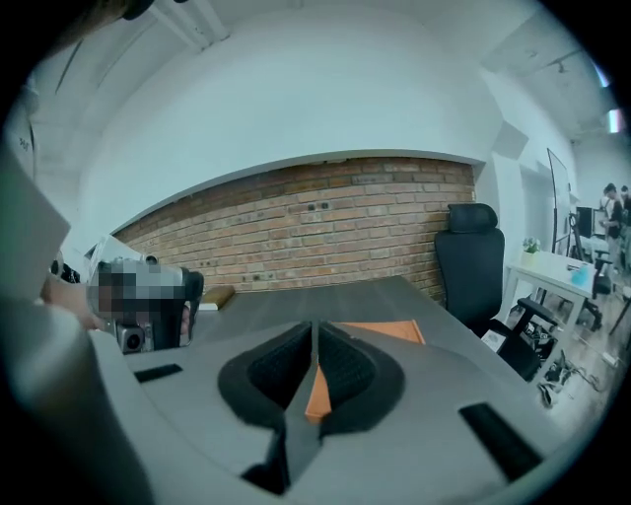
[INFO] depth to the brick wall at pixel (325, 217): 764 mm
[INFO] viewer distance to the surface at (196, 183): 633 mm
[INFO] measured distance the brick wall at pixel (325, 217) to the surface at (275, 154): 391 mm
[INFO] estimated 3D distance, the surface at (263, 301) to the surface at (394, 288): 670 mm
